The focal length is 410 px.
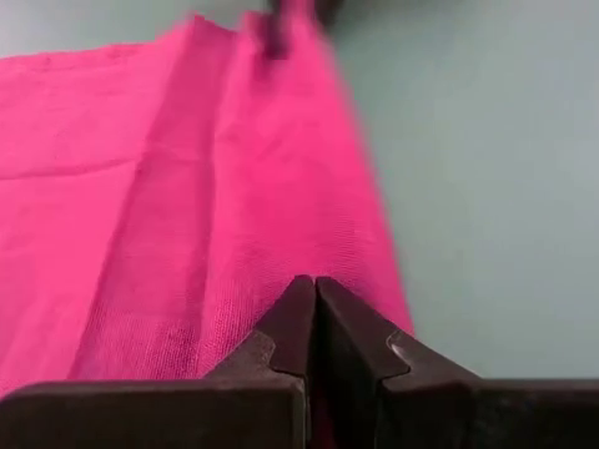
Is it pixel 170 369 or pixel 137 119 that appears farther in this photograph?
pixel 137 119

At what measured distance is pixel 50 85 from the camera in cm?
18.2

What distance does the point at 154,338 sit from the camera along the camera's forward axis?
115mm

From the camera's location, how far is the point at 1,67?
192 millimetres

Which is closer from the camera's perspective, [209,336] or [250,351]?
[250,351]

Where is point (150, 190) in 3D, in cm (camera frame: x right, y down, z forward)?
(-5.4, -1.2, 14.3)

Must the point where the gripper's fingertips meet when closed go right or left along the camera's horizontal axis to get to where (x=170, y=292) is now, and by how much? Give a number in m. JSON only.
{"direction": "left", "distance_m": 0.044}

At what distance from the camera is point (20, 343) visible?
0.391 ft

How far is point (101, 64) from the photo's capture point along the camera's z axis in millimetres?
187

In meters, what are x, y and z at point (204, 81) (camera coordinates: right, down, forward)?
(-0.042, -0.062, 0.174)

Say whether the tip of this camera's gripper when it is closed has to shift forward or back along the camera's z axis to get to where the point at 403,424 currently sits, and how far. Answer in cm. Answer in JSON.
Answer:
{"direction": "back", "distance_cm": 5.8}

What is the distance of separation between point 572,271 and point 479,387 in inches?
3.27

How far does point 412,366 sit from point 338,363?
22 millimetres

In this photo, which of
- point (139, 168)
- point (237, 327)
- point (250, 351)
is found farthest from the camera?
point (139, 168)

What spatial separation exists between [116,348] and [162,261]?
1.16 inches

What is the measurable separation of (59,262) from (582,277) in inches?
6.07

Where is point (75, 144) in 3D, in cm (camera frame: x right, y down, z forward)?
(-9.2, -3.3, 16.0)

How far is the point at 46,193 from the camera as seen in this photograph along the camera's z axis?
0.149m

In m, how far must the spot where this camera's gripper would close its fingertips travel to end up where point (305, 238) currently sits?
0.018

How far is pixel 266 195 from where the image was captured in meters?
0.129

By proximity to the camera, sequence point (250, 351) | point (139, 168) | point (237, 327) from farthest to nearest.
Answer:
point (139, 168) → point (237, 327) → point (250, 351)

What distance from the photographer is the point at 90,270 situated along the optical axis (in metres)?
0.129

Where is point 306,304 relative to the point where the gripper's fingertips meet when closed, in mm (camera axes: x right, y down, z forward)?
(-3, -3, -23)

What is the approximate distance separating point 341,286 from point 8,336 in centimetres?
10.6

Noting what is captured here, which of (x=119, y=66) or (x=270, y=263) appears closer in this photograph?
(x=270, y=263)

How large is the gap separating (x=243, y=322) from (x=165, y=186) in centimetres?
6.4

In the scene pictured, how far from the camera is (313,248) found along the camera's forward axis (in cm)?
11.5
